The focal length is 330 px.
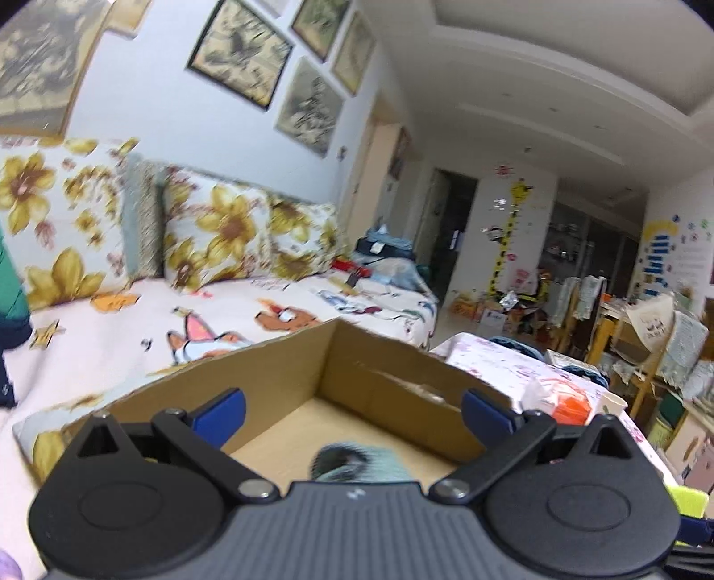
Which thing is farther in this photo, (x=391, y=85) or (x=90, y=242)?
(x=391, y=85)

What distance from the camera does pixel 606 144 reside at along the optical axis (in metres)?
2.162

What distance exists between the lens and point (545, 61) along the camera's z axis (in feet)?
4.848

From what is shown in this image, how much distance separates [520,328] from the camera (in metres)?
3.992

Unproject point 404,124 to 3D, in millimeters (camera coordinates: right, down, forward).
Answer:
(510, -1917, 2976)

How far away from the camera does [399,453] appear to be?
328 mm

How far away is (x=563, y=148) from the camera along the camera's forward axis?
2.676m

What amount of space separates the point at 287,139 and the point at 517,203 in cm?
338.0

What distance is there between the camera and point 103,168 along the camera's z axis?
55.5 cm

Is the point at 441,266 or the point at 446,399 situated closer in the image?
the point at 446,399

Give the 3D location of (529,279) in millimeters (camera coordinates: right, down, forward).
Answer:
(2232, -427, 3856)

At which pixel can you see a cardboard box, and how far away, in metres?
(393,379), 0.344 metres

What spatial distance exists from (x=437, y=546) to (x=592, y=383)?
1180 millimetres

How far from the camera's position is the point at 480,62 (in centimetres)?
184.7

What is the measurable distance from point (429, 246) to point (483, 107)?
2449 mm

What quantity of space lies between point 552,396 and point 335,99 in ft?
6.422

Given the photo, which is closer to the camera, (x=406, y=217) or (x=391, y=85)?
(x=391, y=85)

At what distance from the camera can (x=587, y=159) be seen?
2.620 metres
